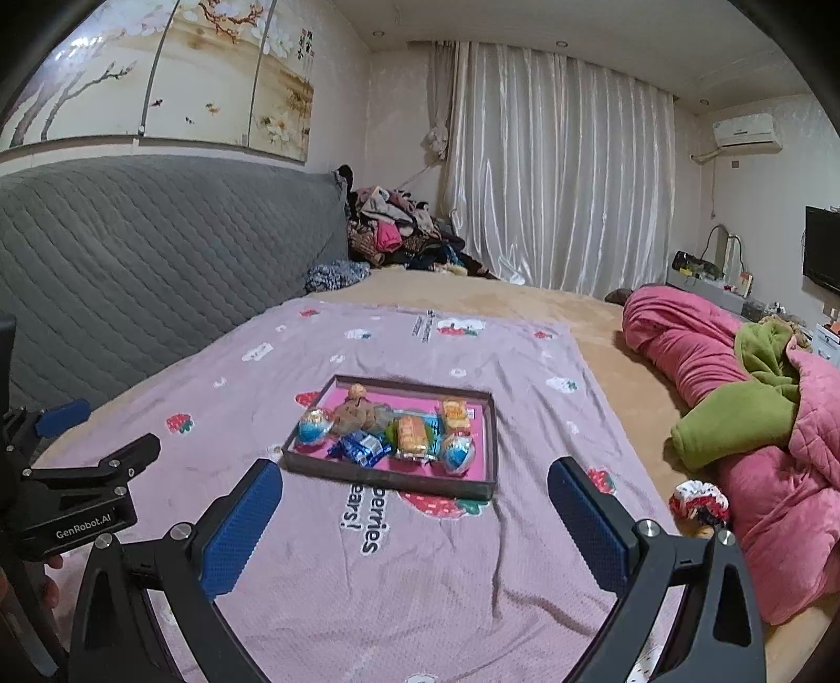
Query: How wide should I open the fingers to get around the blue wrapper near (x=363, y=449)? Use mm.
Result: The real-world width of the blue wrapper near (x=363, y=449) is close to 71 mm.
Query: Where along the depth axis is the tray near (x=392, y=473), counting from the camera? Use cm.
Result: The tray near (x=392, y=473) sits 40.8 cm from the camera.
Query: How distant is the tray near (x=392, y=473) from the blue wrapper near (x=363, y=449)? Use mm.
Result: In the real scene, the blue wrapper near (x=363, y=449) and the tray near (x=392, y=473) are separated by 63 mm, point to point.
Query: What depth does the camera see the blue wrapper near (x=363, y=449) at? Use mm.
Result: The blue wrapper near (x=363, y=449) has a depth from the camera of 447 mm.
